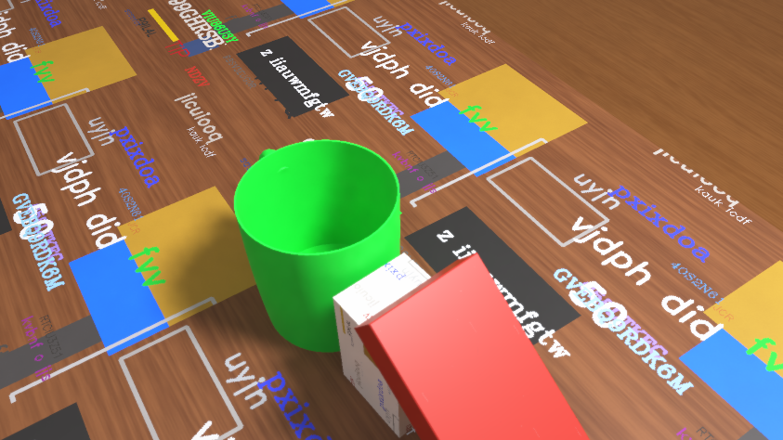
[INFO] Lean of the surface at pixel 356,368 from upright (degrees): 0
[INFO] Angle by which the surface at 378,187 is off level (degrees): 89
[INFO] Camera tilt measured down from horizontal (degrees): 46
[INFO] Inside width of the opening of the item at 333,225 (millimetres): 79
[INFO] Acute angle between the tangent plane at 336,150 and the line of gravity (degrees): 0
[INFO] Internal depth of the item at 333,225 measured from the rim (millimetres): 78
